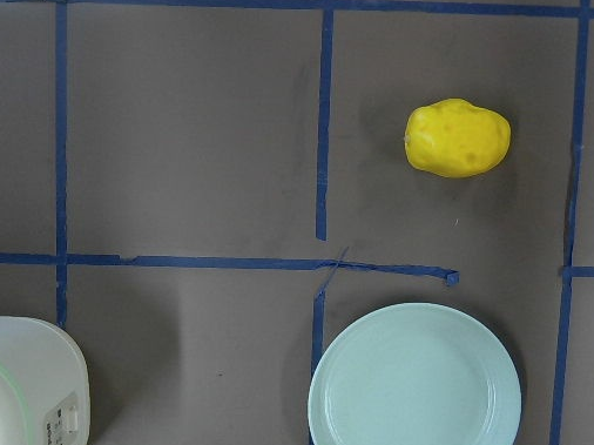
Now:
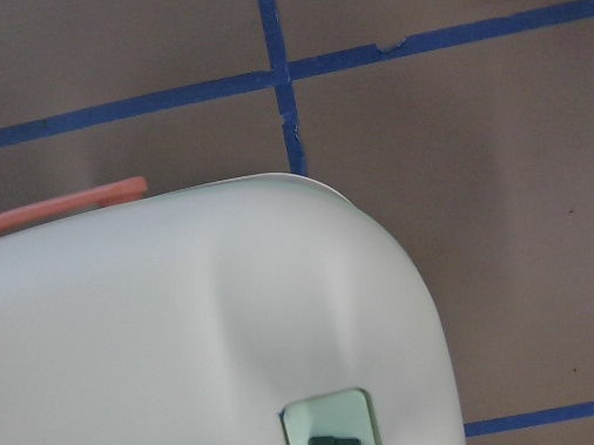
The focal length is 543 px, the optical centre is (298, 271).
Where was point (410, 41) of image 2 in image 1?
[139, 258]
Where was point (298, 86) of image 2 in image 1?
[70, 268]
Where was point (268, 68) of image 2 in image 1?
[54, 254]
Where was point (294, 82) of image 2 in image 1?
[68, 265]
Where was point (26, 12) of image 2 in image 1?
out of view
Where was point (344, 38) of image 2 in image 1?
[101, 248]
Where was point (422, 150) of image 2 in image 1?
[136, 320]
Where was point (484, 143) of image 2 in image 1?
[173, 324]
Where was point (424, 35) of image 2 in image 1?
[147, 257]
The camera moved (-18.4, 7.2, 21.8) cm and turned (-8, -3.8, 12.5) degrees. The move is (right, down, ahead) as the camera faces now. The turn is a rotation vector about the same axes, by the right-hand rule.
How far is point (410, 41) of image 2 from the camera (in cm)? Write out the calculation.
In image 1: (139, 258)
Lens distortion: small
Without the rotation = (139, 258) rotated by (8, 3.8, -12.5) degrees = (169, 214)
Shift in x = 169 - 410 = -241 px
Pixels from centre = 169 - 298 = -129 px
Depth = (focal length * move right - pixels from centre * move ahead) / shift = (543 * (-18.4) - (-129) * 21.8) / (-241) = (-9991.2 - (-2812.2)) / (-241) = -7179 / (-241) = 29.8 cm
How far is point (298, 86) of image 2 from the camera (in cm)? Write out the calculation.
In image 1: (70, 268)
Lens distortion: small
Without the rotation = (70, 268) rotated by (8, 3.8, -12.5) degrees = (107, 238)
Shift in x = 107 - 298 = -191 px
Pixels from centre = 107 - 298 = -191 px
Depth = (focal length * move right - pixels from centre * move ahead) / shift = (543 * (-18.4) - (-191) * 21.8) / (-191) = (-9991.2 - (-4163.8)) / (-191) = -5827.4 / (-191) = 30.5 cm
